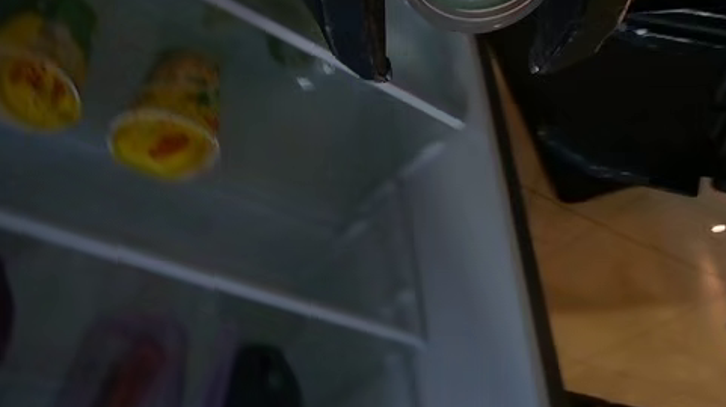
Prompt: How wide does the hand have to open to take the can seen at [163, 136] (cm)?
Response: Approximately 7.5 cm.

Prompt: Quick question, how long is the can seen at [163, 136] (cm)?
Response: Approximately 11.6 cm.

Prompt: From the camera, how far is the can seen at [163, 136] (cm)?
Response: Approximately 53.0 cm.

